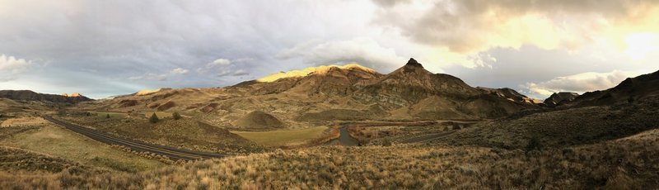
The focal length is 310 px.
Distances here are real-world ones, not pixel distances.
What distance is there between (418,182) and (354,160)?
7.66 meters

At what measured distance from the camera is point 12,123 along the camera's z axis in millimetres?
68688

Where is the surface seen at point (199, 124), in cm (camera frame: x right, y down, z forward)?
(-2627, 592, 6219)

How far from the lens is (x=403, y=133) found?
78.6 m

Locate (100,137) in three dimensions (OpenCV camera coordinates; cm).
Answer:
(-3905, 722, 5228)

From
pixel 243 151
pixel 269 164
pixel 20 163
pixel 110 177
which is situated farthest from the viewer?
pixel 243 151

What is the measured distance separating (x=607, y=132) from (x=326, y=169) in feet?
131

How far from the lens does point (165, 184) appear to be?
1075 centimetres

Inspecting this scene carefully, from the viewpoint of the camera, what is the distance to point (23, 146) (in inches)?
1542

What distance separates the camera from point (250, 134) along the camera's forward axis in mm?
75938

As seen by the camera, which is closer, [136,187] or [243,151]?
[136,187]

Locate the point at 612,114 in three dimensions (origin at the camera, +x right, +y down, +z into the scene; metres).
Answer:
(39.38, 2.69, 42.75)

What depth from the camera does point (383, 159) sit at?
21.4 m

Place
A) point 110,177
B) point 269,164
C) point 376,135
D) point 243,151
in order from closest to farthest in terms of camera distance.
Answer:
1. point 110,177
2. point 269,164
3. point 243,151
4. point 376,135

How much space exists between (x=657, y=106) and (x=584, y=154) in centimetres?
4126

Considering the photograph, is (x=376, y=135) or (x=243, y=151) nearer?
(x=243, y=151)

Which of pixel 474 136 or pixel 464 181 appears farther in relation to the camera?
pixel 474 136

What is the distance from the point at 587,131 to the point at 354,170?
40277 millimetres

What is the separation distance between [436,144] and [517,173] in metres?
35.4

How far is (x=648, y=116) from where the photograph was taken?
125 feet

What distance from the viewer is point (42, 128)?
5212 centimetres

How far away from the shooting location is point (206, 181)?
11.8 meters

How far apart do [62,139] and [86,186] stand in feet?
151
